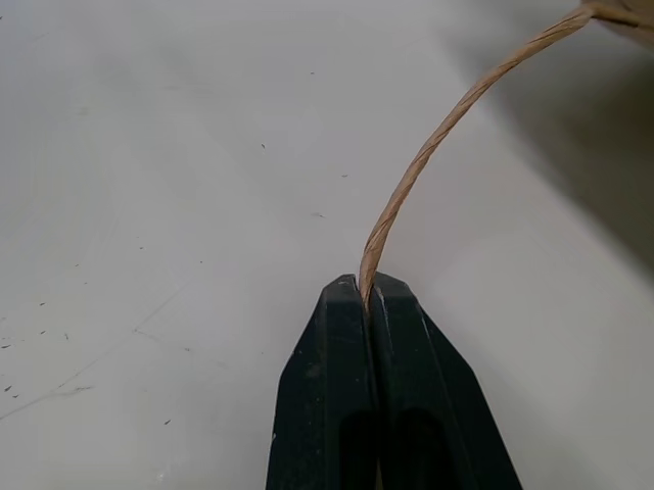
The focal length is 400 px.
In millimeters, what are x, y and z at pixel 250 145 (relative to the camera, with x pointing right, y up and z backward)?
(-24, 34, -138)

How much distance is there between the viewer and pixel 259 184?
0.419 feet

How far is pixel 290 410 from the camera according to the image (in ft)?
0.20

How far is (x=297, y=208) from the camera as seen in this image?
12.2 centimetres

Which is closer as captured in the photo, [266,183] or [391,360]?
[391,360]

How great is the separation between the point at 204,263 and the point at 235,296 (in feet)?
0.05

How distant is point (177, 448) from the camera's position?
8.9 cm

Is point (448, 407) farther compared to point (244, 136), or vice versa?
point (244, 136)

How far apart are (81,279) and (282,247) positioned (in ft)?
0.19

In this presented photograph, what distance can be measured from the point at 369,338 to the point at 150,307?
6.5 cm

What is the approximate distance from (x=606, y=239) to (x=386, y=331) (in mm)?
94

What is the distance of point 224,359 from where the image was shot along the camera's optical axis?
10.0cm

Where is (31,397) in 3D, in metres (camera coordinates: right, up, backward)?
(-0.070, -0.037, -0.096)

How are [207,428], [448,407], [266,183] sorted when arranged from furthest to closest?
[266,183] → [207,428] → [448,407]

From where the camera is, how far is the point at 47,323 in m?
0.11

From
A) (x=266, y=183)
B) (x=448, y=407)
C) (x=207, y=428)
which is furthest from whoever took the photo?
(x=266, y=183)

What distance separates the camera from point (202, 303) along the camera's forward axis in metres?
0.11

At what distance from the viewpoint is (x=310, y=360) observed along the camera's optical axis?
6.8cm

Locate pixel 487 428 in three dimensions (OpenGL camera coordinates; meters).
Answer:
(0.025, -0.027, -0.060)

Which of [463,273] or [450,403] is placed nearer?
[450,403]

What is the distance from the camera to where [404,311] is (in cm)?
7.5
